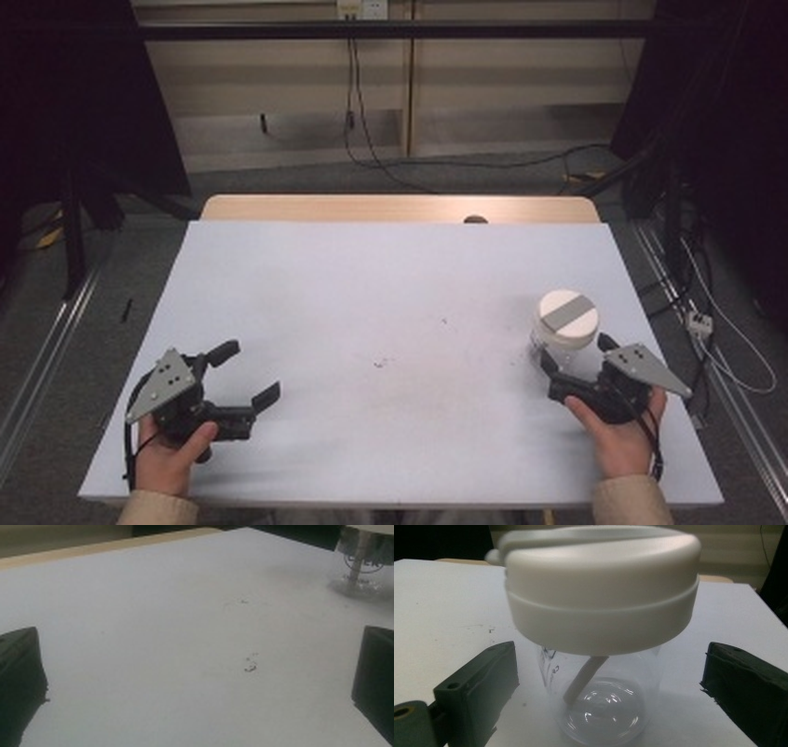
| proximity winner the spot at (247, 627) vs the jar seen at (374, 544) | The spot at (247, 627) |
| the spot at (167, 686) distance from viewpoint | 24.8 centimetres |
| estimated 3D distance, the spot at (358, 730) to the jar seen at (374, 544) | 25.2 centimetres |
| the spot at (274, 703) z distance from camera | 24.7 centimetres |
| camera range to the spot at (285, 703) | 24.9 centimetres |
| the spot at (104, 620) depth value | 31.7 centimetres |
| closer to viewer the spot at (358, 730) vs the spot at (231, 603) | The spot at (358, 730) |
